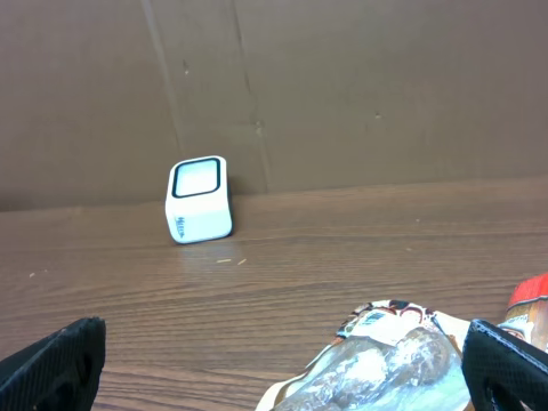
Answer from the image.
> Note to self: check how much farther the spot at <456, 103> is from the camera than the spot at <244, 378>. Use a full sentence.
Depth-wise, the spot at <456, 103> exceeds the spot at <244, 378> by 23.4cm.
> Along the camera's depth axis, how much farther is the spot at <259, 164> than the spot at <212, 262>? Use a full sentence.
The additional distance from the camera to the spot at <259, 164>, beyond the spot at <212, 262>, is 16.9cm.
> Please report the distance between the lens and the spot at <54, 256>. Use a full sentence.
The distance from the camera to the spot at <54, 256> comes out to 57.8cm.
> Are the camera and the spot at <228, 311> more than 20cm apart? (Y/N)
Y
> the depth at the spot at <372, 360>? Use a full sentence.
Looking through the camera, the spot at <372, 360> is about 26.9cm away.
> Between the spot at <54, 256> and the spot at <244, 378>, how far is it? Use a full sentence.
The estimated distance from the spot at <54, 256> to the spot at <244, 378> is 41.8cm.
